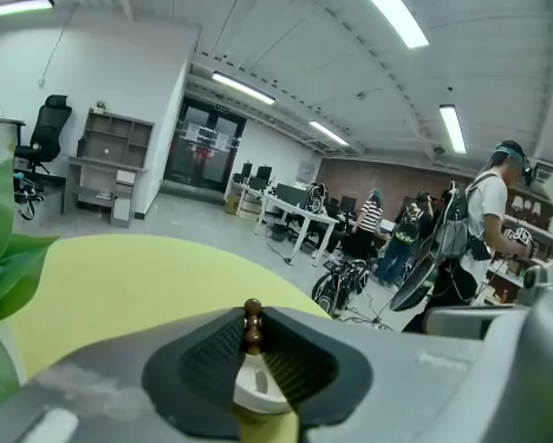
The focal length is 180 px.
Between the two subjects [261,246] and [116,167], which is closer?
[116,167]

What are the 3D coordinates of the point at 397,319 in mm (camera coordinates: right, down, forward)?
(1469, 1151, 1833)

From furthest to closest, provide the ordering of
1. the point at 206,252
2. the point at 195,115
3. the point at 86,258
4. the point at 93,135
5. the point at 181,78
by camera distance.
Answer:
the point at 195,115 > the point at 181,78 > the point at 93,135 > the point at 206,252 > the point at 86,258

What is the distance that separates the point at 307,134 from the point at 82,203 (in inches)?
183.58

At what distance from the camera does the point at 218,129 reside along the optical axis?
4.024 meters

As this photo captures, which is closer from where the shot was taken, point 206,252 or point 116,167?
point 206,252

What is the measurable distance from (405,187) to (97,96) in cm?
558.8

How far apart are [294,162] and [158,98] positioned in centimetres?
389.3

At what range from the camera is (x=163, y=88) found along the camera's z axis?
162.2 centimetres

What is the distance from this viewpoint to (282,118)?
12.609 feet

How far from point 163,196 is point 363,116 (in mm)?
4357

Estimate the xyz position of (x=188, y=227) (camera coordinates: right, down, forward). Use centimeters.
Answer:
(-126.2, 9.3, 236.5)

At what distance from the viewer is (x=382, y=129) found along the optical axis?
3191mm

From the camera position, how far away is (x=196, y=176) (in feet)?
13.534

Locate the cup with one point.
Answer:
(261, 390)

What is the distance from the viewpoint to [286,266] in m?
2.367

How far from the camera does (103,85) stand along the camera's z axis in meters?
1.178

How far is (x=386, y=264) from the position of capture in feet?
9.455

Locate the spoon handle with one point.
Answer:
[252,324]
